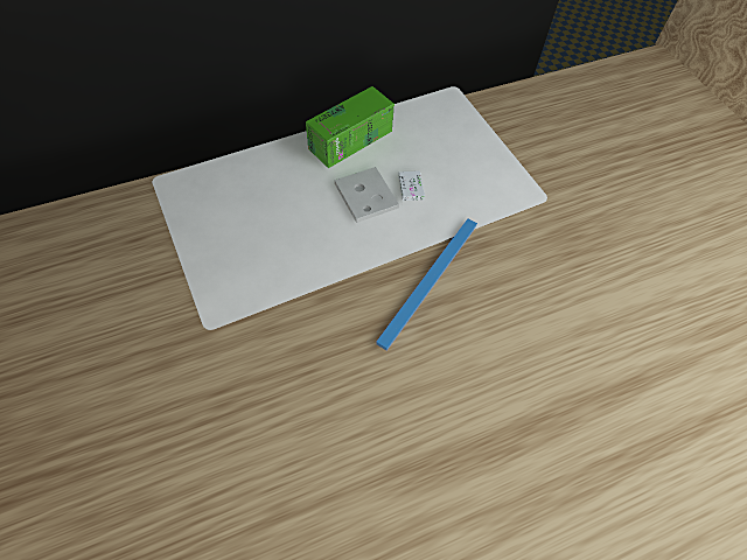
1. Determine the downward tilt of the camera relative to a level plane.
Roughly 58°
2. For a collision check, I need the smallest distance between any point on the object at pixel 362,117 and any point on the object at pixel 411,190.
Roughly 8cm
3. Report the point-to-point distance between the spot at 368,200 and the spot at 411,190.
Roughly 7cm
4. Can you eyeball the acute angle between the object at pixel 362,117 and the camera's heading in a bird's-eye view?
Roughly 47°
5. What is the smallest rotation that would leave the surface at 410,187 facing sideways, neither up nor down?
Roughly 90°
